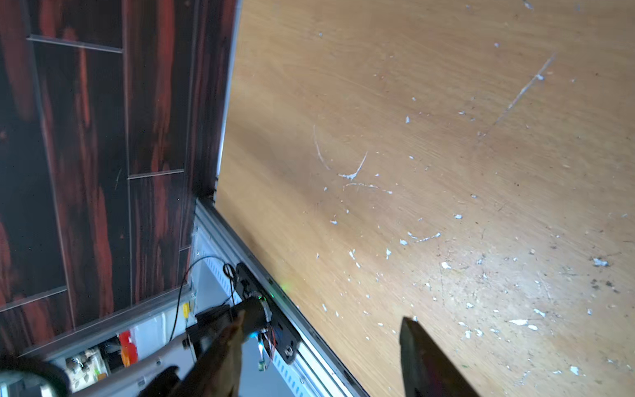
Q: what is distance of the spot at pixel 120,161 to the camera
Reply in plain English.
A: The camera is 0.538 meters from the spot at pixel 120,161.
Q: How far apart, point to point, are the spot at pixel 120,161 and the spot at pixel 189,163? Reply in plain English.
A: It's about 0.138 meters.
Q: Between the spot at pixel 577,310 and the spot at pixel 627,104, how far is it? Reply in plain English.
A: The distance is about 0.150 meters.
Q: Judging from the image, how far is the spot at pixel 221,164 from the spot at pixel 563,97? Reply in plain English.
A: My estimate is 0.544 meters.
